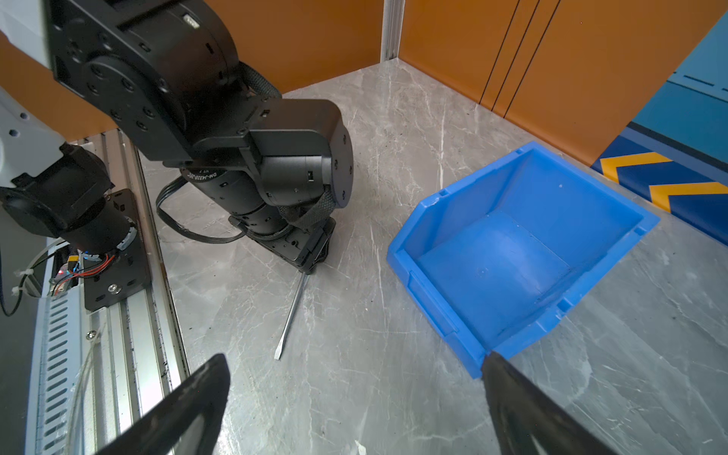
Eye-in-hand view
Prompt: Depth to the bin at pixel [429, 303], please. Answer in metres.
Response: About 0.281 metres.

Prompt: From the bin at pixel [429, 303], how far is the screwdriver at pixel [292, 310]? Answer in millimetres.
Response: About 164 millimetres.

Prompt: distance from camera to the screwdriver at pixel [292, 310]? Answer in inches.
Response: About 12.4 inches.

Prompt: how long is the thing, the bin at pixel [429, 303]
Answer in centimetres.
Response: About 25.0 centimetres.

